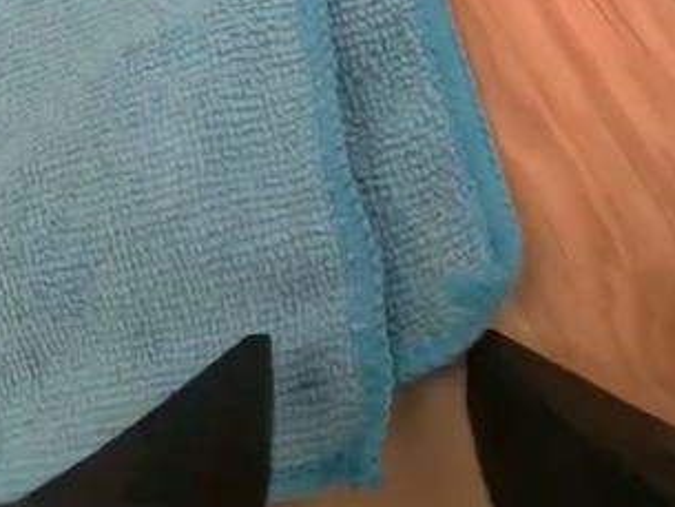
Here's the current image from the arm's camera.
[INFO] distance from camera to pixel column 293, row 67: 12 cm
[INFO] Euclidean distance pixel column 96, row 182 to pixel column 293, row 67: 4 cm
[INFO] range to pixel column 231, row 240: 12 cm
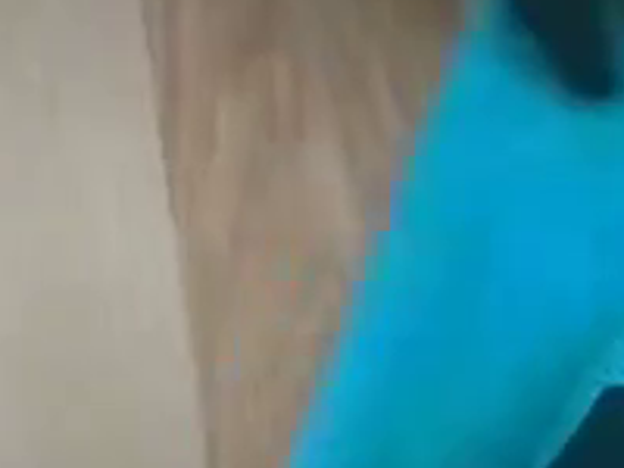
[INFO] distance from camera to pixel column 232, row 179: 15 cm
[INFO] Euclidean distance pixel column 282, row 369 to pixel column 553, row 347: 4 cm
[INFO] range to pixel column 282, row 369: 14 cm
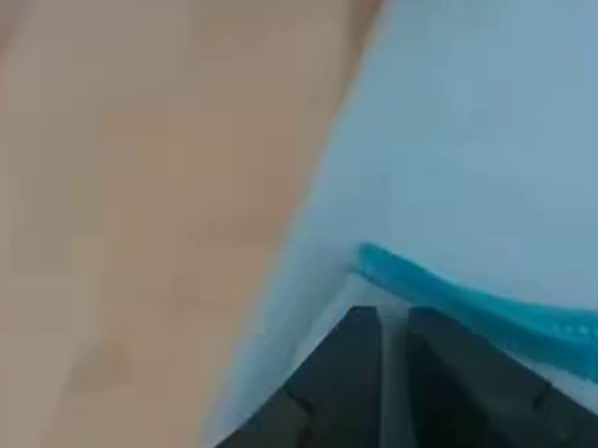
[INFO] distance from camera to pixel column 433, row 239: 14 cm
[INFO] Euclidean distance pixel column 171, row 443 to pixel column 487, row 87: 11 cm
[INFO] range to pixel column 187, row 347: 12 cm
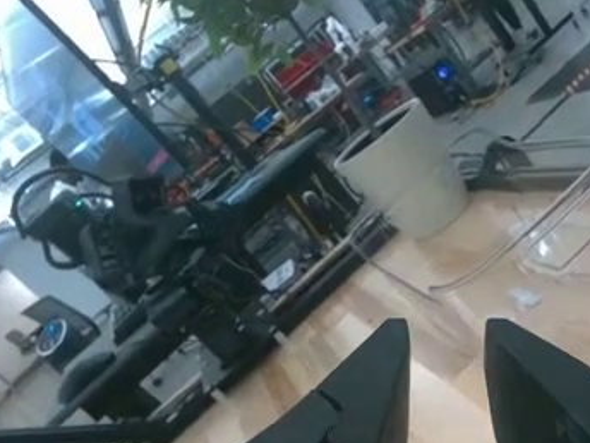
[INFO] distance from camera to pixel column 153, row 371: 104 cm
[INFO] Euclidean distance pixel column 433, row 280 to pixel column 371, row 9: 424 cm
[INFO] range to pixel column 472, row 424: 35 cm
